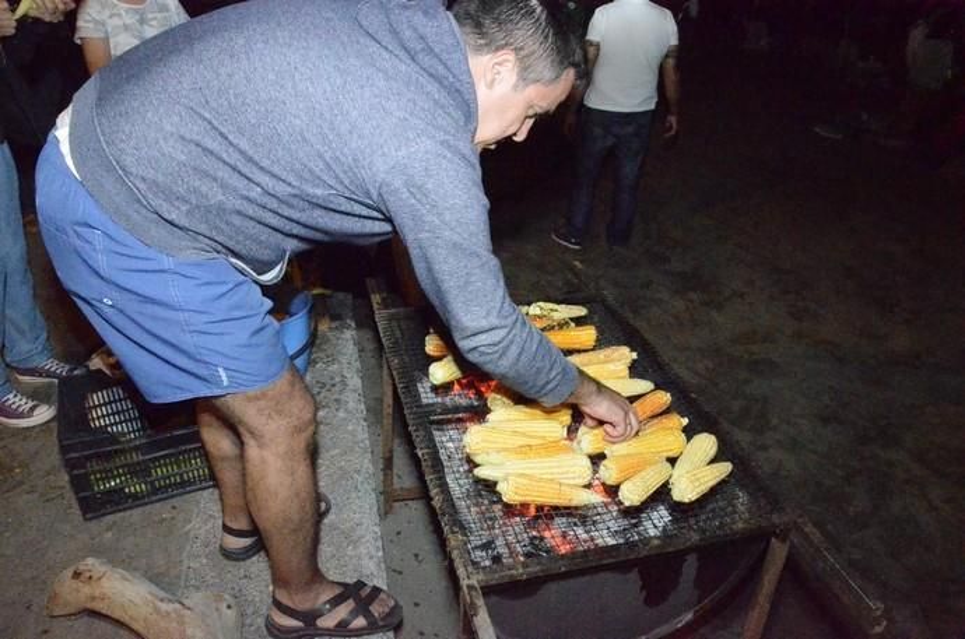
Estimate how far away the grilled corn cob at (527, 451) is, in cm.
231.6
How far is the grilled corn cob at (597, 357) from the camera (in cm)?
274.0
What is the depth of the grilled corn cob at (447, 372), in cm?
261.3
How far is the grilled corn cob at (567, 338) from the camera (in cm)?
285.0
